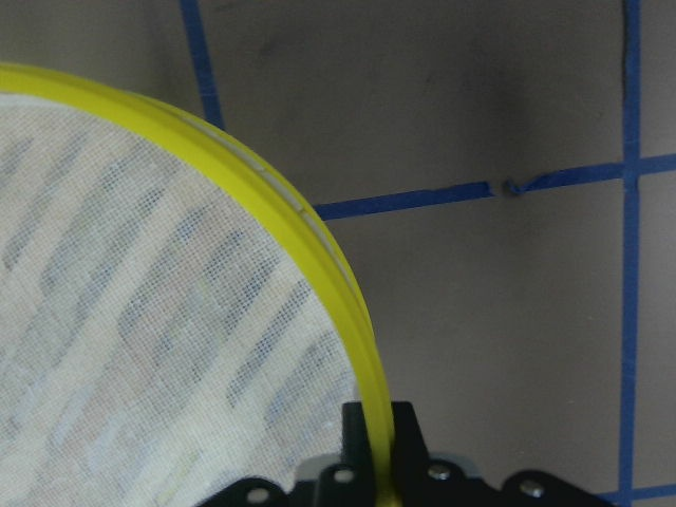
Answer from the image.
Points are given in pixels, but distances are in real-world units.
The Euclidean distance from point [32, 288] to point [72, 400] measures 3.9 cm.
Point [365, 277] appears at a camera distance of 30.9 cm.
Point [353, 209] and point [136, 433] differ in depth, and the closer of them is point [136, 433].
The picture puts point [72, 400] at a depth of 16.0 cm.
Checking point [32, 288] against point [569, 367], the farther from the camera turns out to be point [569, 367].
The camera depth at point [11, 264] is 15.2 cm.
The distance from point [365, 277] to point [353, 209] is 4.4 cm.
